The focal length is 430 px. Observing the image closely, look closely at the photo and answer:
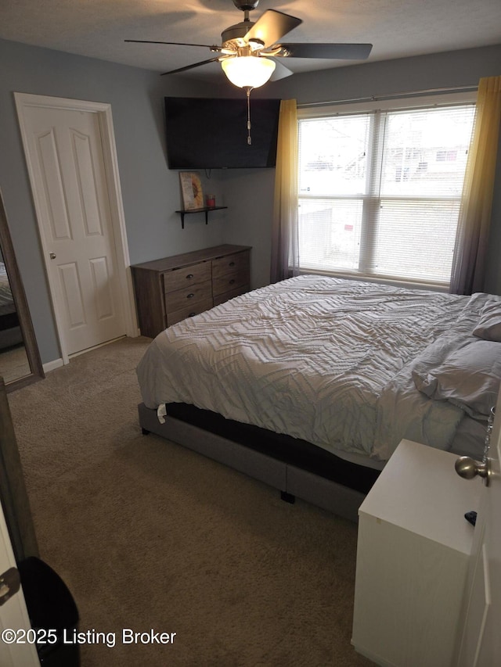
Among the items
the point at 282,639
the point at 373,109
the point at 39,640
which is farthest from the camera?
the point at 373,109

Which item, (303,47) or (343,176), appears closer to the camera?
(303,47)

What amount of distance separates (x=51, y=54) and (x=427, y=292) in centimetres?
344

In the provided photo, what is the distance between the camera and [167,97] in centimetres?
417

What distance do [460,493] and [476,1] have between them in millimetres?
2761

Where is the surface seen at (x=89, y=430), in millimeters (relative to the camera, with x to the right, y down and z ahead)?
(-1083, 653, 2865)

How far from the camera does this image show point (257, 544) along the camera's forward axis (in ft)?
6.34

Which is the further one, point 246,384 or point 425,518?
point 246,384

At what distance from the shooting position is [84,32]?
2881 millimetres

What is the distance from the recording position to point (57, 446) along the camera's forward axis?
2.70 metres

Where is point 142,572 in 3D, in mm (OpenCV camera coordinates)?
(-463, 1023, 1818)

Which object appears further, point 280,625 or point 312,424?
point 312,424

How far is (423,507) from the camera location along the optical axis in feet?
4.19

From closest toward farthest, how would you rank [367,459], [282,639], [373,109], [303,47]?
[282,639], [367,459], [303,47], [373,109]

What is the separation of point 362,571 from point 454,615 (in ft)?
0.88

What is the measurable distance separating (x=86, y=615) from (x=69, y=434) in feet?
4.52

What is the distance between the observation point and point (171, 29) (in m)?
2.88

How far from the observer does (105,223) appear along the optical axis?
4.04 m

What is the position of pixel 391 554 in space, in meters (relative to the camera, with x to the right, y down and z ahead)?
(0.42, 0.65, 1.26)

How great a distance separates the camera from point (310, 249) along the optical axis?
4.78 meters

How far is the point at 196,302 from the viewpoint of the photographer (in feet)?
15.0

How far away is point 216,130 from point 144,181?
0.92m

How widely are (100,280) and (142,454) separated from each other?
83.6 inches
